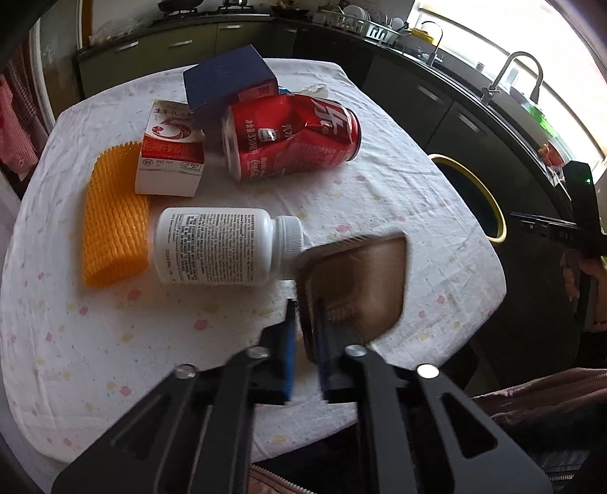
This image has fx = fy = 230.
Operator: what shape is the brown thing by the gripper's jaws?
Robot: it's roughly a rectangle with rounded corners, like a shallow tray.
Operator: camera-to-crushed red cola can @ <292, 139> minus camera-to-flat brown box @ <355, 283>? Measure in mm.
Robot: 41 mm
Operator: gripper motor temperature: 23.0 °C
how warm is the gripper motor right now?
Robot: the gripper motor is at 23.0 °C.
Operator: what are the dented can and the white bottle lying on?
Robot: they're both lying on a table covered with a white patterned cloth.
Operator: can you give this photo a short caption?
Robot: gripper reaching over a cluttered kitchen table
Operator: How far into the scene is the red-and-white carton @ <171, 150>, counting from the camera? Measure in mm.
Robot: 141 mm
Operator: How far is the red-and-white carton @ <171, 150> away from the white pill bottle @ <224, 245>? Measure in mm.
Robot: 93 mm
Operator: How far is the white pill bottle @ <224, 245> from where the picture was taken? Measure in mm.
Robot: 116 mm
